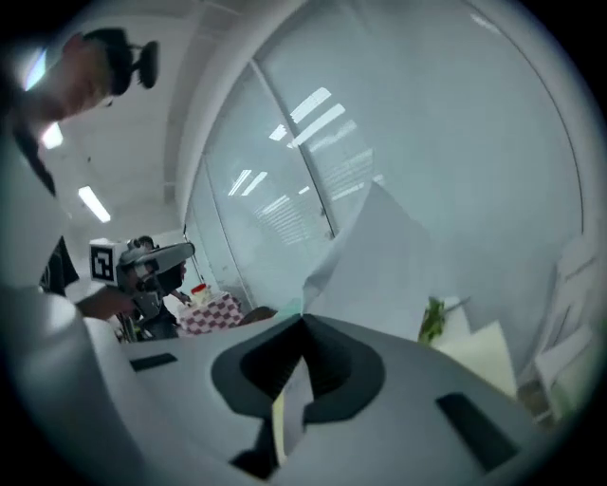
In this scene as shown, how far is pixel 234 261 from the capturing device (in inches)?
51.40

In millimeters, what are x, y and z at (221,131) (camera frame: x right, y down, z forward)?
(-693, -924, 927)

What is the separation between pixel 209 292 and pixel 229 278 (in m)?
0.281

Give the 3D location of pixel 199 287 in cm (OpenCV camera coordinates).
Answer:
(-112.5, 48.9, 130.7)

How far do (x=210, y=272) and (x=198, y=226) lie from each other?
0.782 m

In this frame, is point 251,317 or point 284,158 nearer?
point 284,158

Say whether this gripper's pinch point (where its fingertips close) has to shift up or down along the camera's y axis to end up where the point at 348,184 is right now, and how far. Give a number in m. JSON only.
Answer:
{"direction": "up", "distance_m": 0.272}

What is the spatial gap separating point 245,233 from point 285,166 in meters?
0.615

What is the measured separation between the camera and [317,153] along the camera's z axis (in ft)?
1.805

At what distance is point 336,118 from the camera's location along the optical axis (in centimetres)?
45.1

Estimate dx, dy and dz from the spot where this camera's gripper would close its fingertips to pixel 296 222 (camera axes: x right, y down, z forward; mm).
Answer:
(-32, -149, 606)

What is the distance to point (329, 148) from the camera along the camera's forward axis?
0.512 m

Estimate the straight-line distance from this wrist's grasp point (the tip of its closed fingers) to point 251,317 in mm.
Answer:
1178

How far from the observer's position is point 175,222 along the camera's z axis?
2.976m

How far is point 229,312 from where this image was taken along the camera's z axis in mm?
1318

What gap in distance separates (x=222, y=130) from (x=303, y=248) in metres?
1.181

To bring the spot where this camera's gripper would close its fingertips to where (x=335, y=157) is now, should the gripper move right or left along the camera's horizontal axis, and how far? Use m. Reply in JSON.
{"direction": "right", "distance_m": 0.129}

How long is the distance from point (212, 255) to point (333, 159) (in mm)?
1893

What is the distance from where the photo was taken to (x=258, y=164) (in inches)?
30.14

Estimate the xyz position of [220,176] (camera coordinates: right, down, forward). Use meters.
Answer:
(-0.731, -0.573, 1.086)

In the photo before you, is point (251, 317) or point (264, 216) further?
point (251, 317)

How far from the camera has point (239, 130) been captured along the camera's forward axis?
0.791m

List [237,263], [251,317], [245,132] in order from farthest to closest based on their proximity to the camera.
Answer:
[237,263] > [251,317] > [245,132]

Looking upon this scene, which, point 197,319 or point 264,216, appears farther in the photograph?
point 197,319

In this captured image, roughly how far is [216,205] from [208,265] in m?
1.275

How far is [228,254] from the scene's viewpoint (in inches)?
54.02

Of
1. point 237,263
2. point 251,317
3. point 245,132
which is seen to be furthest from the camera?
point 237,263
